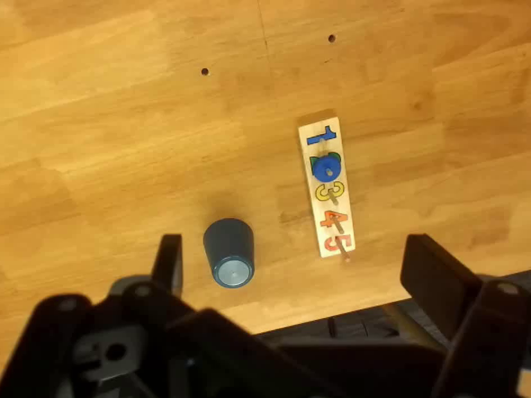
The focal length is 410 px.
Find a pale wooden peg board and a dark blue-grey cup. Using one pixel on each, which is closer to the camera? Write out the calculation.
Pale wooden peg board: pixel (327, 230), depth ≈ 63.6 cm
Dark blue-grey cup: pixel (229, 247), depth ≈ 56.9 cm
Depths: 56.9 < 63.6
Closer: dark blue-grey cup
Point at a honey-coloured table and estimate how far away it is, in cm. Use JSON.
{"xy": [85, 141], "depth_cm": 55.8}
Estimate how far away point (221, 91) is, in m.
0.534
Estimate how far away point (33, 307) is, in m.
0.693
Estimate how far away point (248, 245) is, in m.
0.579
